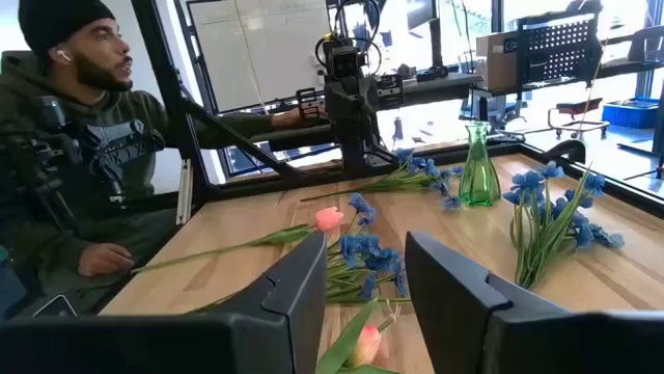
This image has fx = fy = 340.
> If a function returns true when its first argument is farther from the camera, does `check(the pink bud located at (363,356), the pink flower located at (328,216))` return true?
no
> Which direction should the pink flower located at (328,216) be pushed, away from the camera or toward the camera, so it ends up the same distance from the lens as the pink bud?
toward the camera
